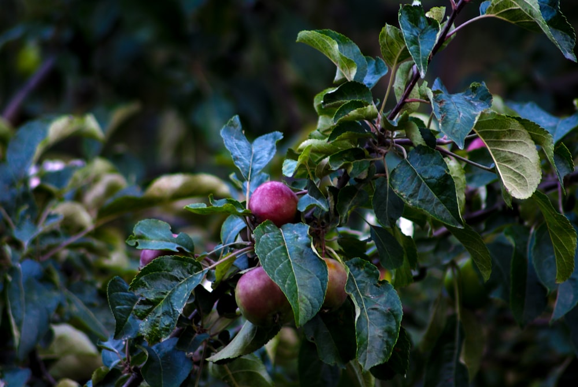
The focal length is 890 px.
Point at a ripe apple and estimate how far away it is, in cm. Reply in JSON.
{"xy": [262, 299], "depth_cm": 76.9}
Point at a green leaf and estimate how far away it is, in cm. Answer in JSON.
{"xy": [373, 312], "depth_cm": 76.6}
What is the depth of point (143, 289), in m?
0.783
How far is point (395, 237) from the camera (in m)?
0.854
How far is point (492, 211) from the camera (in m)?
1.026
